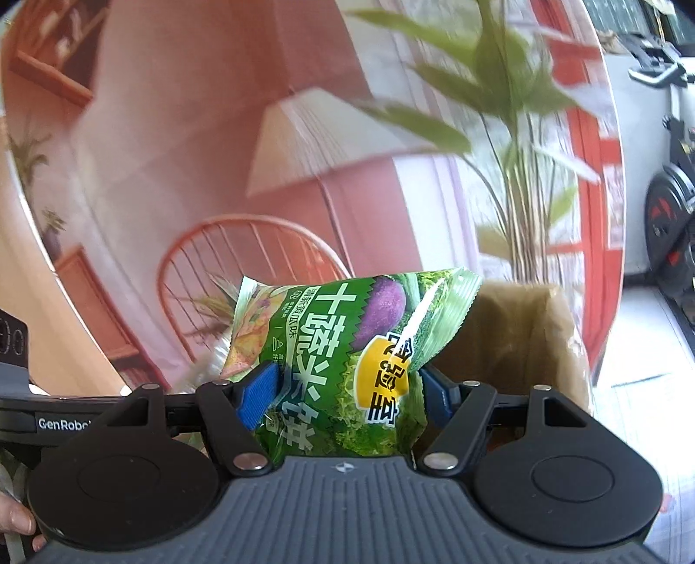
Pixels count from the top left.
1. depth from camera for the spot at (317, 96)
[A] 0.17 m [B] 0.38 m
B
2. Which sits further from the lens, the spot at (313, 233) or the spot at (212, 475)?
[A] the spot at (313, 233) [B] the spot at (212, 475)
A
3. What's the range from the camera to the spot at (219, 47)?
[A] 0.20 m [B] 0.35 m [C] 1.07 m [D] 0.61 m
B
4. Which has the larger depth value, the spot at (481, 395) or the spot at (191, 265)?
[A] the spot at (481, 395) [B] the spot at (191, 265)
B
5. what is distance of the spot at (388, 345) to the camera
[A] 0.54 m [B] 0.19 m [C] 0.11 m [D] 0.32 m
C
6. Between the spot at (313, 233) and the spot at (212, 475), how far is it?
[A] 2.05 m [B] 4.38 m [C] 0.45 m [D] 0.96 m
C
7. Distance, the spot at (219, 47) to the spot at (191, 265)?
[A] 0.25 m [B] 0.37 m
B
